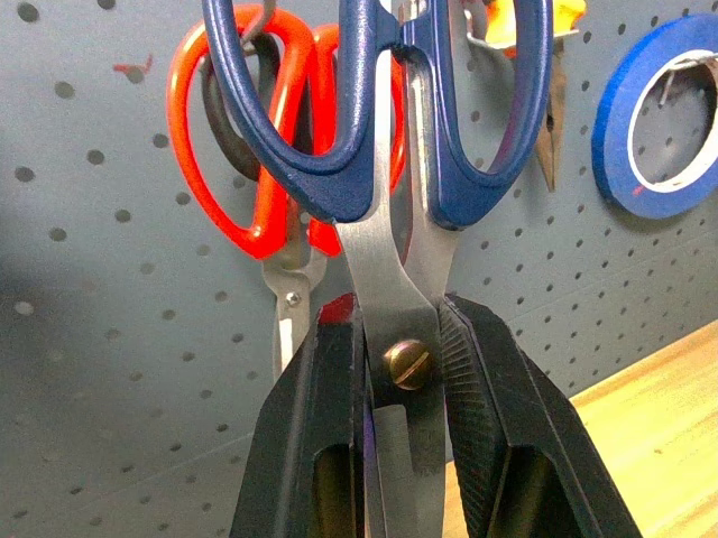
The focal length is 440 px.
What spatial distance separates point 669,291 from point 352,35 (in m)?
0.381

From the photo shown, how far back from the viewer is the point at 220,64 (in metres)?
0.071

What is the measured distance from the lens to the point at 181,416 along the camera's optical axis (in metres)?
0.236

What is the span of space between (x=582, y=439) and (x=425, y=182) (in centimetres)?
5.1

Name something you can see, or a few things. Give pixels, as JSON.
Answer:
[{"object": "red-handled scissors", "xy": [180, 124]}]

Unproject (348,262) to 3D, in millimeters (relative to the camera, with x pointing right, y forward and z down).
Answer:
(-2, 85, -2)

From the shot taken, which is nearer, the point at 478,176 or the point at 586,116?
the point at 478,176

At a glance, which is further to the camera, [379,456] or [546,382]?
[379,456]

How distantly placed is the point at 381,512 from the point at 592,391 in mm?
299

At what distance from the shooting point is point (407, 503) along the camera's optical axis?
95 mm

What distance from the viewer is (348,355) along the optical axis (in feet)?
0.245

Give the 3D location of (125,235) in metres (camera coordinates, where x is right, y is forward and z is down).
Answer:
(-0.102, 0.191, -0.015)

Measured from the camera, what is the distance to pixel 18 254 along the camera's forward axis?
17.9 centimetres

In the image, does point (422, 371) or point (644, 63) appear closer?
point (422, 371)

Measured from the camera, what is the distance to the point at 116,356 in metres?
0.210

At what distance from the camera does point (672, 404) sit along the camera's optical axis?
1.047 ft

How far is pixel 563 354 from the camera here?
331 mm

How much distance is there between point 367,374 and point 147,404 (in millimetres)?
182
